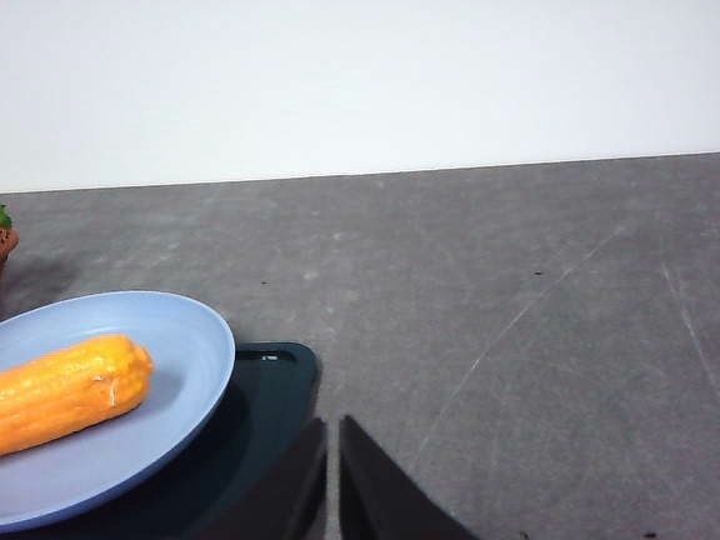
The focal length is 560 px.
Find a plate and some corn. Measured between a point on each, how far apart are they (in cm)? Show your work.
Plate: pixel (190, 336), depth ~ 37.6 cm
Corn: pixel (30, 403), depth ~ 29.2 cm
Gap in the image plane ~ 6.7 cm
Depth gap = 37.6 - 29.2 = 8.4 cm
Total distance = sqrt(gap in the image plane**2 + depth gap**2) = sqrt(6.7**2 + 8.4**2) = 10.7 cm
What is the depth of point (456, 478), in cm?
27.6
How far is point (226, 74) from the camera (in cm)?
66.0
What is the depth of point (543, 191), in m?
0.596
